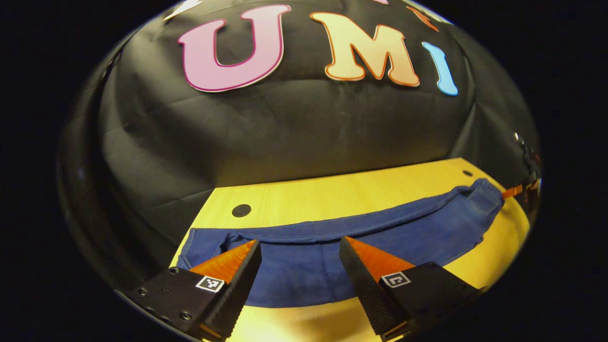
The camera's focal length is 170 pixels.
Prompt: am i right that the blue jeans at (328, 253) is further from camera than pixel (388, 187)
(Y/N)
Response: N

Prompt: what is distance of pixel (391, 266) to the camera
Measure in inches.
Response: 3 inches

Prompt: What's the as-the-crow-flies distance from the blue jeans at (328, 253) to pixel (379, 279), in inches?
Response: 7 inches

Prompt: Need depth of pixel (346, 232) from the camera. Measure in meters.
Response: 0.26 meters

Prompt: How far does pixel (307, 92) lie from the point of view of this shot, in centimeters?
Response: 29 centimeters

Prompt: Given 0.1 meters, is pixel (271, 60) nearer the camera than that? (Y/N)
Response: N

